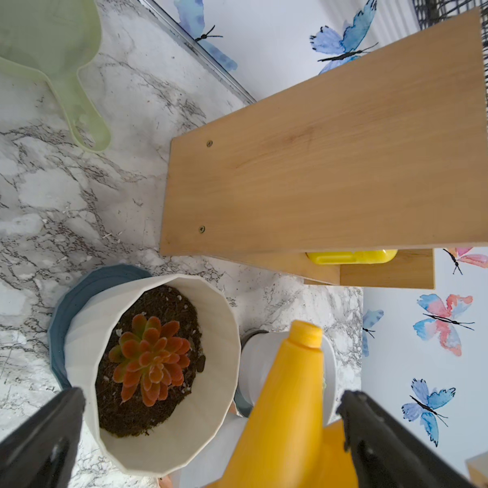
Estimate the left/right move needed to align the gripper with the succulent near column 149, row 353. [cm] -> left by 4.9 cm
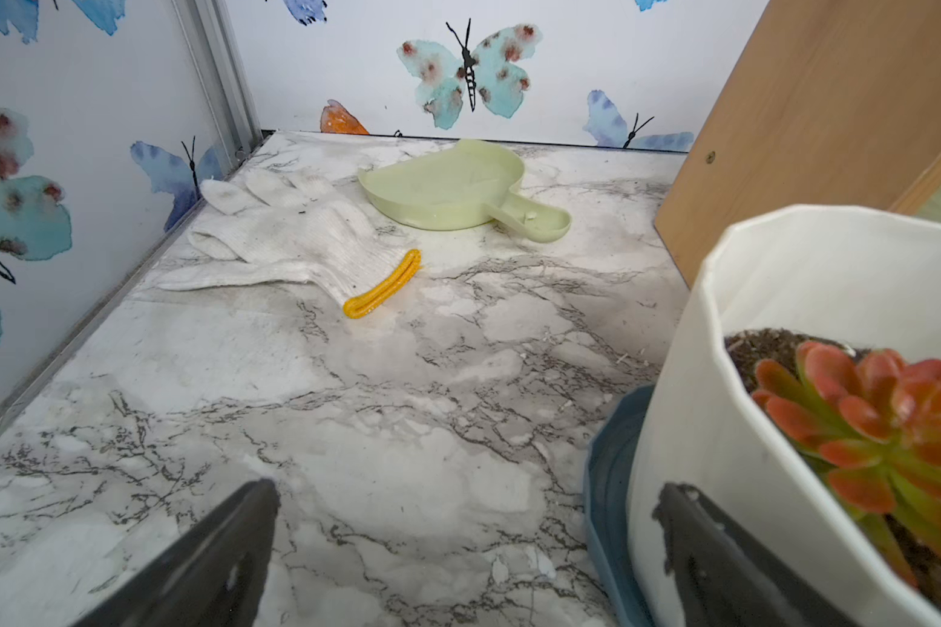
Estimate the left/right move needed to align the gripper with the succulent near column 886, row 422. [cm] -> right by 10.8 cm
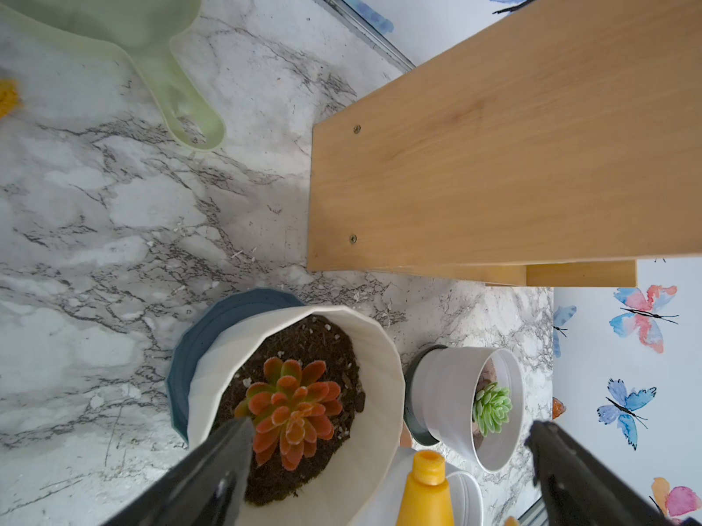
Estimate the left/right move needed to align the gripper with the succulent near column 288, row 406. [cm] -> left by 6.5 cm
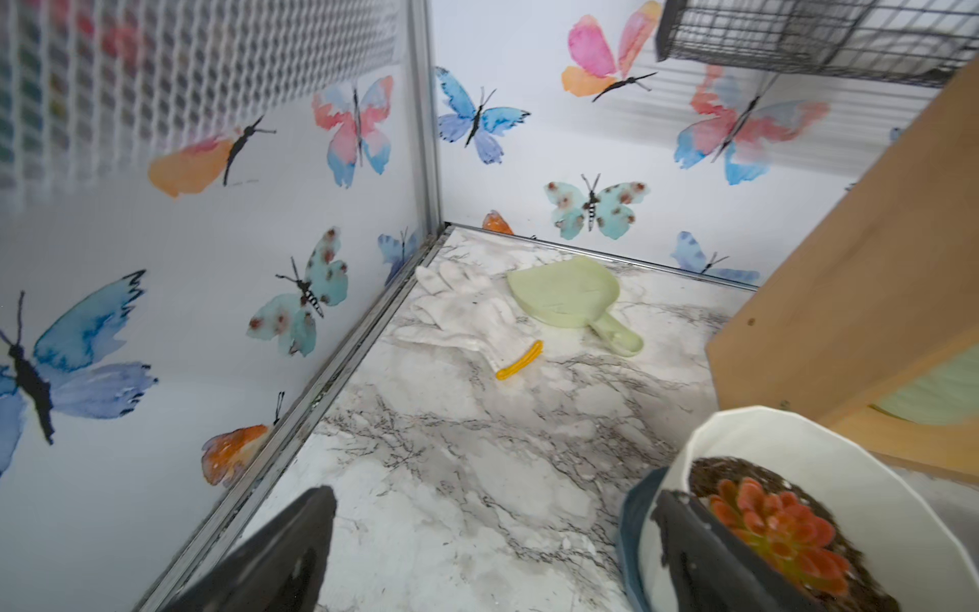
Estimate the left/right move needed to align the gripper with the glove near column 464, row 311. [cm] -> left by 3.6 cm
